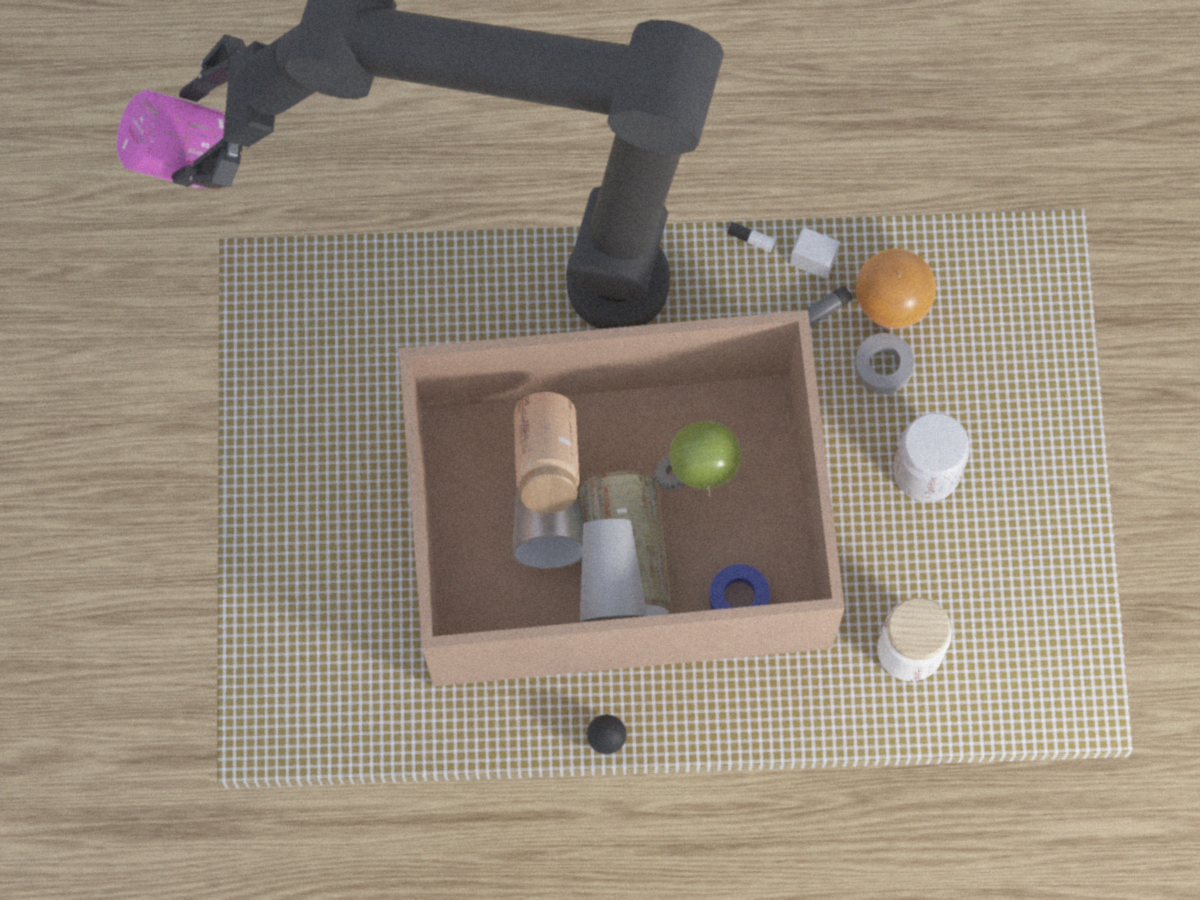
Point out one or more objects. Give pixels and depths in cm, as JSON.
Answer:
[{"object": "ball", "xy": [606, 734], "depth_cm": 286.8}]

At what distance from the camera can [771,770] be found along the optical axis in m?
3.781

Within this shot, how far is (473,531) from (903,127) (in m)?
1.314

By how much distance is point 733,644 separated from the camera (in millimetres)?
2872

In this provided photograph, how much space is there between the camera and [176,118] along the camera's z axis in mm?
2938

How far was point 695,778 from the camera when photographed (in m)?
3.779

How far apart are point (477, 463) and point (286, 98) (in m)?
0.438

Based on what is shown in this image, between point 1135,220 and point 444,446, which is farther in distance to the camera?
point 1135,220

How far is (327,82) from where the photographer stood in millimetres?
2714

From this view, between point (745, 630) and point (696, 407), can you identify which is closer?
point (745, 630)

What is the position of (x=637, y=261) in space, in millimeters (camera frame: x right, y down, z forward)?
(37, -186, 2889)

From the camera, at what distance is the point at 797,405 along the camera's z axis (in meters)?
2.950

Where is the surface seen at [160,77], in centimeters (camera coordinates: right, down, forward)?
(-61.0, -51.7, 406.8)

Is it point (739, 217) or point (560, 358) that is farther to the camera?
point (739, 217)

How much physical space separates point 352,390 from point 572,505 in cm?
27.8

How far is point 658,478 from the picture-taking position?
2917mm

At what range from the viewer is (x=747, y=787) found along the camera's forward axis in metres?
3.775

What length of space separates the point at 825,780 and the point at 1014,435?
90.7 cm
